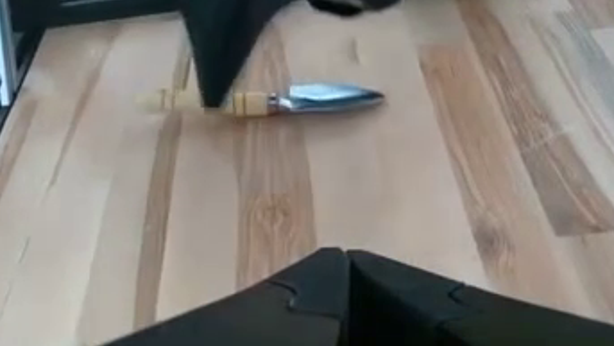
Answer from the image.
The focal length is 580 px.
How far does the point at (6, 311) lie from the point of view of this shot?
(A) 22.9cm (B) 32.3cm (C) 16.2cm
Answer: (B) 32.3cm
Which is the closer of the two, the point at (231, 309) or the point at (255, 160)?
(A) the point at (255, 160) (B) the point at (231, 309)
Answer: (B) the point at (231, 309)
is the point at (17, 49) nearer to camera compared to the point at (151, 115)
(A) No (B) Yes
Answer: (A) No
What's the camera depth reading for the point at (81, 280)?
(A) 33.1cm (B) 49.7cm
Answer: (A) 33.1cm
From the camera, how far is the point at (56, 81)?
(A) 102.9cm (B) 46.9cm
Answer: (B) 46.9cm
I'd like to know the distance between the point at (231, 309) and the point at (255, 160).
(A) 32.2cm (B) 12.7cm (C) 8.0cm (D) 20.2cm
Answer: (A) 32.2cm
